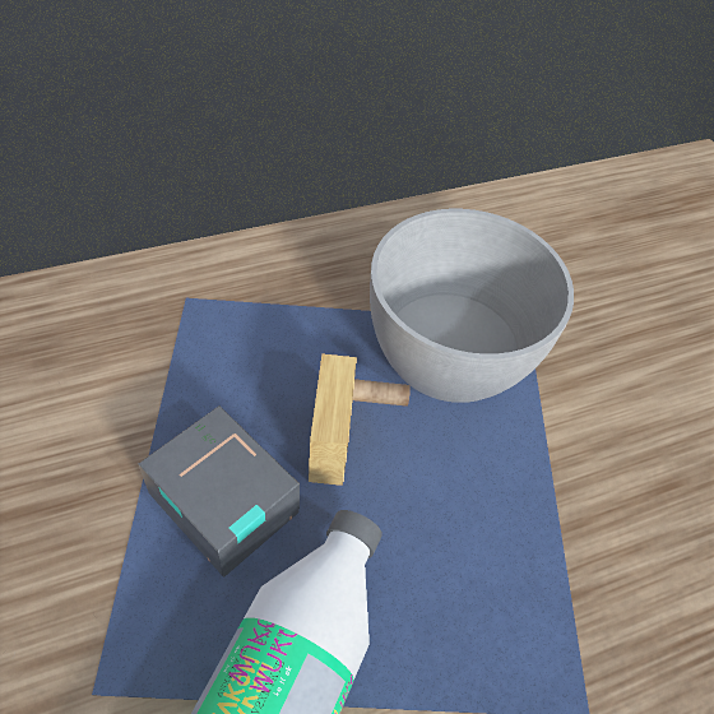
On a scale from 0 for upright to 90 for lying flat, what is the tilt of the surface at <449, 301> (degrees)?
89°

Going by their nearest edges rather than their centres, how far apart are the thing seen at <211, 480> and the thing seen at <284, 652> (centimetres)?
2.7 centimetres

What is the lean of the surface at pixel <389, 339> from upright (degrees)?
7°

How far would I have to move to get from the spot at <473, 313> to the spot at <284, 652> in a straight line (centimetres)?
31.1 centimetres

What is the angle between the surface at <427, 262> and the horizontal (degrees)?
75°

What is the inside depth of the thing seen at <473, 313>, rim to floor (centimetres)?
7.4 centimetres

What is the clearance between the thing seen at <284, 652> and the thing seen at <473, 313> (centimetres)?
11.1 centimetres

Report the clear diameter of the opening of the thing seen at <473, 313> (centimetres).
13.2 centimetres

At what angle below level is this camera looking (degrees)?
53°

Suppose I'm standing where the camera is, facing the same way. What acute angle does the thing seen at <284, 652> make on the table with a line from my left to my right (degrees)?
65°

